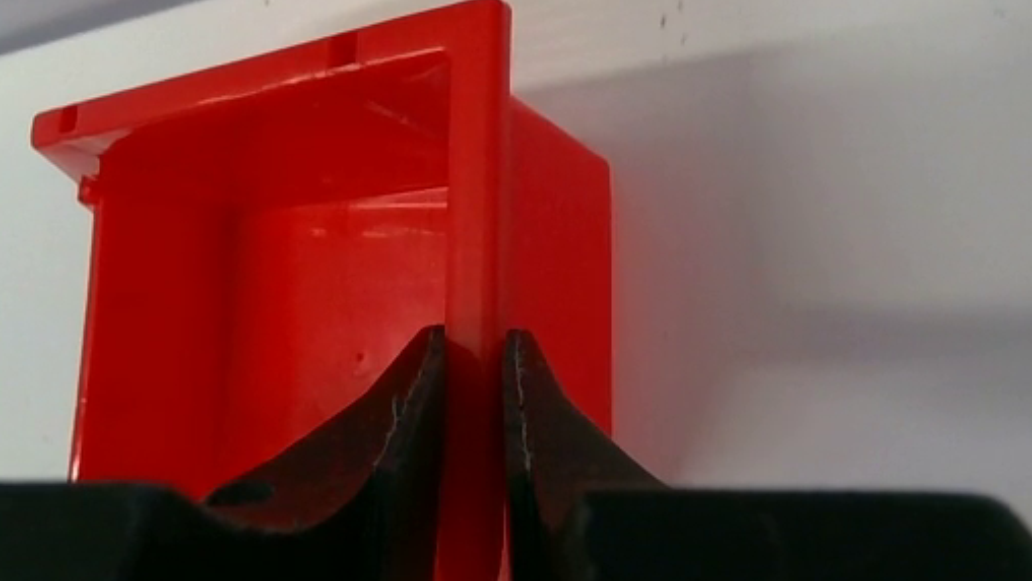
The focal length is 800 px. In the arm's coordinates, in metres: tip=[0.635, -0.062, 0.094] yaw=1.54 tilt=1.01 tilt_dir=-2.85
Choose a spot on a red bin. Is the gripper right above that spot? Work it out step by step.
Red bin: pixel (269, 275)
Spot straight below the gripper: (578, 335)
Error right in the picture ≈ -0.108 m
Error up in the picture ≈ 0.016 m
Picture right, in the arm's axes = (cos(yaw), sin(yaw)) = (cos(1.54), sin(1.54)) = (0.031, 1.000)
Picture up, in the arm's axes = (-sin(yaw), cos(yaw)) = (-1.000, 0.031)
Move = error right · picture right + error up · picture up = -0.108 · (0.031, 1.000) + 0.016 · (-1.000, 0.031) = (-0.019, -0.108) m
Target = tip + move = (0.635, -0.062) + (-0.019, -0.108) = (0.616, -0.170) m
Distance to move = √((-0.019)² + (-0.108)²) = 0.110 m
Lined up (within 0.02 m)? 0.110 ≥ 0.02, so no
